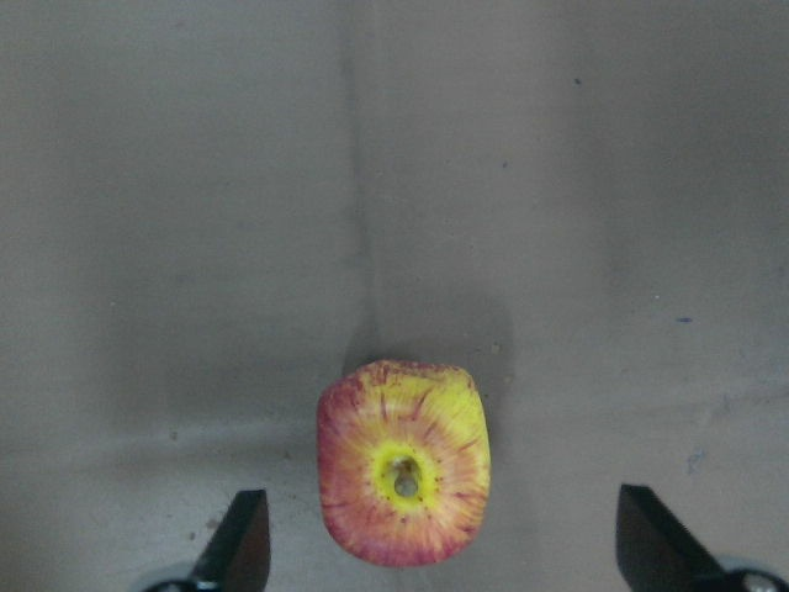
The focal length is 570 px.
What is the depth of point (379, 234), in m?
0.238
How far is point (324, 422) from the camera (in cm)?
18.6
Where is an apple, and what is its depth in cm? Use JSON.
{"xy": [403, 450], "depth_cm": 17.8}
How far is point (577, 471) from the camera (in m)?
0.241
